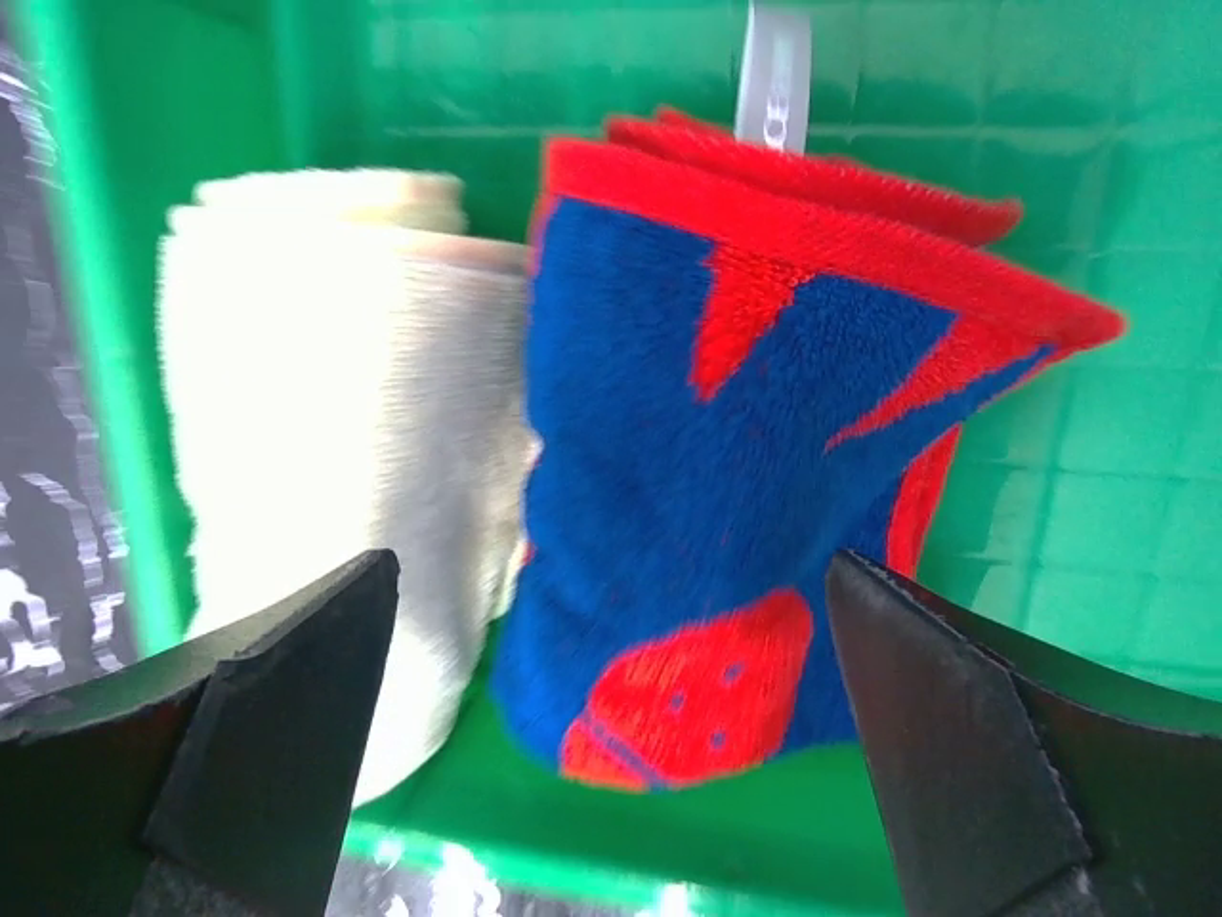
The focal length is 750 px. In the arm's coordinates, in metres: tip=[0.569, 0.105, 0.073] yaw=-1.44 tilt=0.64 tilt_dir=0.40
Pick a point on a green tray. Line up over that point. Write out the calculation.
Green tray: at (1075, 106)
Going straight down, the gripper lands at: (609, 563)
Offset right in the image ≈ 0.091 m
Offset up in the image ≈ 0.090 m
Image right, in the arm's axes = (cos(yaw), sin(yaw)) = (cos(-1.44), sin(-1.44)) = (0.130, -0.991)
Image up, in the arm's axes = (-sin(yaw), cos(yaw)) = (0.991, 0.130)
Move = offset right × image right + offset up × image up = 0.091 × (0.130, -0.991) + 0.090 × (0.991, 0.130) = (0.101, -0.078) m
Goal = tip + move = (0.569, 0.105) + (0.101, -0.078) = (0.670, 0.027) m
Distance to move = √(0.101² + (-0.078)²) = 0.128 m
Lined up before moving (within 0.02 m)? 0.128 ≥ 0.02, so no
